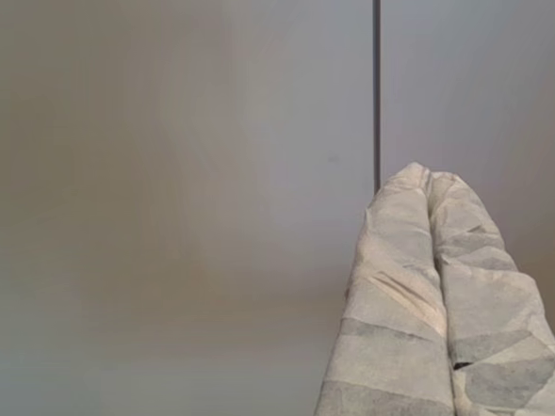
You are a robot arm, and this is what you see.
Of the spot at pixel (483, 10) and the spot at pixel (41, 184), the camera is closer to the spot at pixel (483, 10).
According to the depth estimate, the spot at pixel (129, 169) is 42 cm from the camera.
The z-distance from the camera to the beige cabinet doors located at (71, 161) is 42 cm.
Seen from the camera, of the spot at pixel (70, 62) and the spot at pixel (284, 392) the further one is the spot at pixel (284, 392).
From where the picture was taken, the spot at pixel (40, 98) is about 39 cm away.
